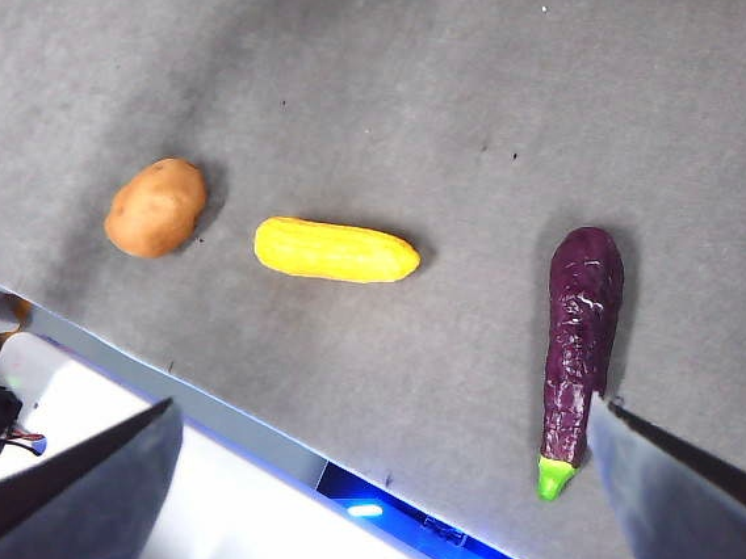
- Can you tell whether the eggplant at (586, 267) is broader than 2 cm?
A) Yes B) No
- A
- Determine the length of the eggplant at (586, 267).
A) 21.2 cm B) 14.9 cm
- B
